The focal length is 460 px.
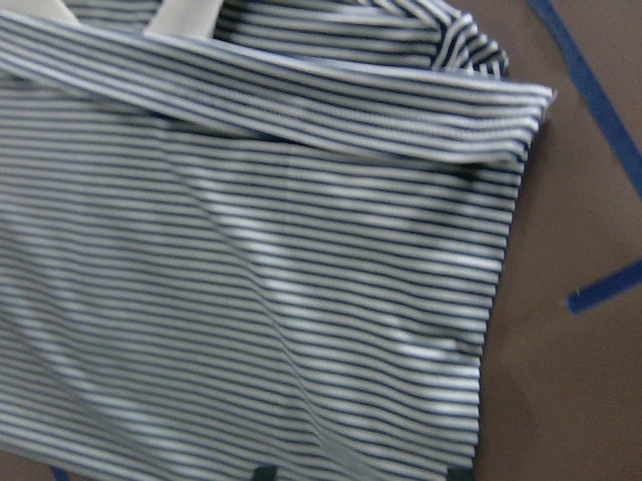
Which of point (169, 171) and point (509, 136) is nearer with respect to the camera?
point (509, 136)

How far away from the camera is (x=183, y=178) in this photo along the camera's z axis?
0.282 meters

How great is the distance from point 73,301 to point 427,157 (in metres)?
0.248

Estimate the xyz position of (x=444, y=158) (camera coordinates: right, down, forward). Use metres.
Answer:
(0.064, -0.042, 0.244)

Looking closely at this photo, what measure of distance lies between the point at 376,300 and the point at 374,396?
5.5cm

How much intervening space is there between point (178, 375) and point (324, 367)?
100 mm

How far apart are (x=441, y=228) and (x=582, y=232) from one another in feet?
0.227

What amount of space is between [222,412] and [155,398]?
48 mm

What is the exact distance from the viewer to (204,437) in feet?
0.977

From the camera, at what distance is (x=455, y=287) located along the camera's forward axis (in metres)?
0.251

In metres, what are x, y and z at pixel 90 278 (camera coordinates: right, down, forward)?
(-0.153, 0.026, 0.307)

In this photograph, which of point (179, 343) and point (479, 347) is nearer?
point (479, 347)

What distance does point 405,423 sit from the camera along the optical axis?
0.852ft

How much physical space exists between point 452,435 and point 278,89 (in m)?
0.215

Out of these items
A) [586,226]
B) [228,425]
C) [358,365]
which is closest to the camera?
[586,226]

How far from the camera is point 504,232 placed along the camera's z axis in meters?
0.243

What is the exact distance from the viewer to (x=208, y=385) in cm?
29.4

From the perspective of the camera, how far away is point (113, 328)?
0.307 m

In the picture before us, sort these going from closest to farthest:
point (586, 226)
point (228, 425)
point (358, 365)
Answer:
point (586, 226), point (358, 365), point (228, 425)

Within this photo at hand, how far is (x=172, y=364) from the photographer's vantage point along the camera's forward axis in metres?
0.300

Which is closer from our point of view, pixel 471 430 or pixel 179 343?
pixel 471 430

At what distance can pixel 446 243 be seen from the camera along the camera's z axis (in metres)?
0.250

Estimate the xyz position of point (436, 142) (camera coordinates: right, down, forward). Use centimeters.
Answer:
(6.0, -5.1, 24.4)
